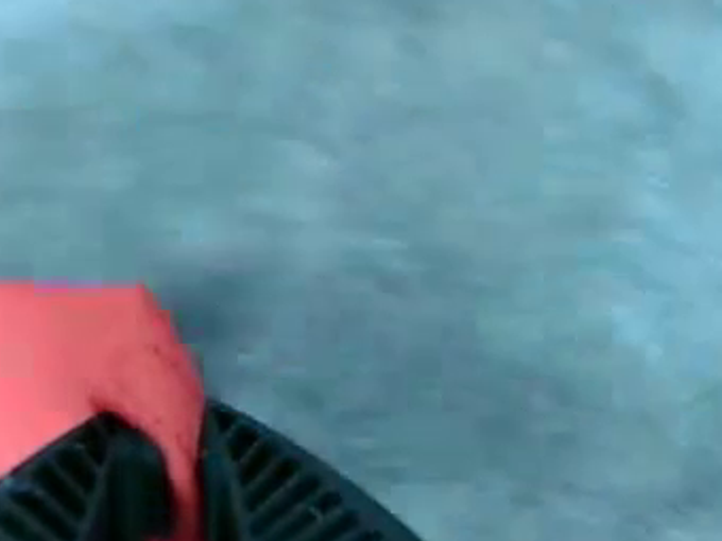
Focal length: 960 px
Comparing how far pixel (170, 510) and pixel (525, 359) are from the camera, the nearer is pixel (170, 510).
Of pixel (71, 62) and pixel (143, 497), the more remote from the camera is pixel (71, 62).
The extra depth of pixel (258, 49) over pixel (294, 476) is 84 mm.
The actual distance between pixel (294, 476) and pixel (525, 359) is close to 101 mm.
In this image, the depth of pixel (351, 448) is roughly 205 mm.
